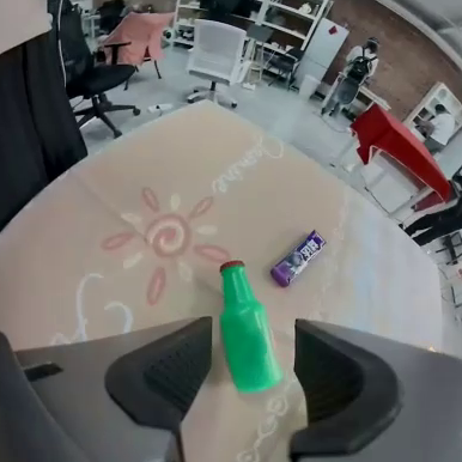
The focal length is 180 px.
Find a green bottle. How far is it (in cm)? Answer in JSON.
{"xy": [248, 339], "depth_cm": 10.8}
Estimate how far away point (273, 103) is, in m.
2.29
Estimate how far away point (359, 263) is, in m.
0.21
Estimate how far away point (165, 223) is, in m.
0.16
